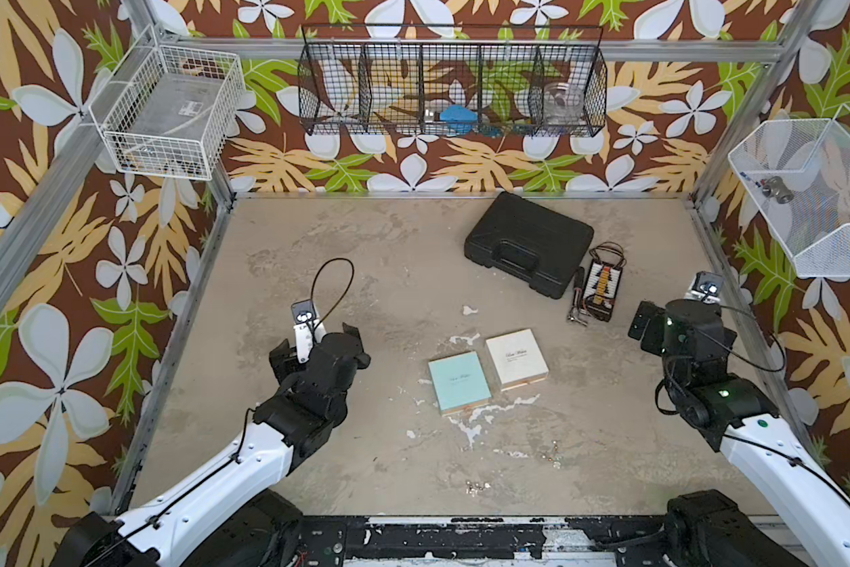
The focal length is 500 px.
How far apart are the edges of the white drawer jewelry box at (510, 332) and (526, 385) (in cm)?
10.3
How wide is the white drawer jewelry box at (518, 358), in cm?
10.3
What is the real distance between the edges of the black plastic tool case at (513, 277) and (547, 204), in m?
0.20
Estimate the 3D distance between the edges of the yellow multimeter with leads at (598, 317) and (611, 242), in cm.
19.9
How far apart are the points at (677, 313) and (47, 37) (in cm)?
93.6
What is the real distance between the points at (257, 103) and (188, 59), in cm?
16.1
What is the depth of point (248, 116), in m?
1.09
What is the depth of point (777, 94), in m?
1.00
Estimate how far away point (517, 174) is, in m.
1.23
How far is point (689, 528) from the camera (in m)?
0.66
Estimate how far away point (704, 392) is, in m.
0.59
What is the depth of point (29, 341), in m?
0.66
